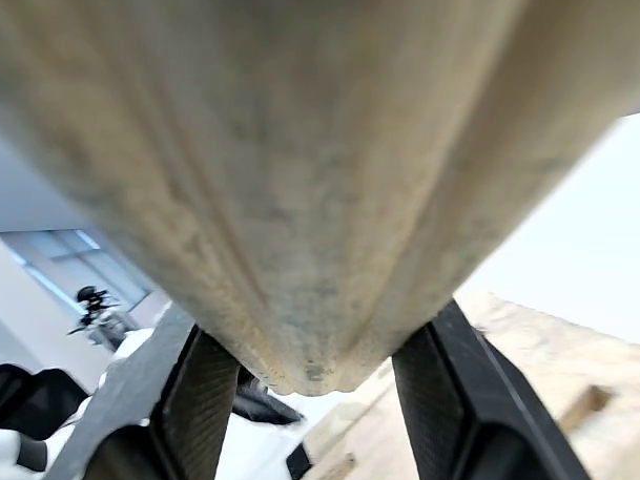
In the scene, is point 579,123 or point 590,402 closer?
point 579,123

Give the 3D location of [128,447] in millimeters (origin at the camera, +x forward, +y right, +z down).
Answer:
(50, -32, 35)

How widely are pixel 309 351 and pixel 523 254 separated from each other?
0.33m

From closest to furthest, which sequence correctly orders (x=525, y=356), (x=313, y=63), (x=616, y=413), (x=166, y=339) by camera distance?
(x=313, y=63) < (x=166, y=339) < (x=616, y=413) < (x=525, y=356)

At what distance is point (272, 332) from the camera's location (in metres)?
0.07

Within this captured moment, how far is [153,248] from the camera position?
4.7 centimetres

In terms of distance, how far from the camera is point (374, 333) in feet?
0.23

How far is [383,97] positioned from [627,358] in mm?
223

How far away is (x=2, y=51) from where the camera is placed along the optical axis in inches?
1.23

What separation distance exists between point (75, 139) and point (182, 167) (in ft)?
0.04

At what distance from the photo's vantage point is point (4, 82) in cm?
3.2

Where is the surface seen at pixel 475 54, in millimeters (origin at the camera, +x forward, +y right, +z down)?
(34, 16, -19)

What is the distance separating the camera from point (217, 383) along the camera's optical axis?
0.07 m

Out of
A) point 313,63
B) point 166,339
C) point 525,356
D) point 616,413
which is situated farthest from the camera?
point 525,356

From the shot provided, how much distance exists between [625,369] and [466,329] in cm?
17.4

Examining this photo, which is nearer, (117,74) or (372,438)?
(117,74)

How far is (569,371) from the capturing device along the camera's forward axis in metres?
0.18

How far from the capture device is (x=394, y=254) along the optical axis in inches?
2.10

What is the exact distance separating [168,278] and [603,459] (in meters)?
0.21

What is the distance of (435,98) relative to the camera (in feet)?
0.12

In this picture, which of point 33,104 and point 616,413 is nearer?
point 33,104

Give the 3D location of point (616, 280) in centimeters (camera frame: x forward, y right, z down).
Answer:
(23.8, 22.1, 3.1)
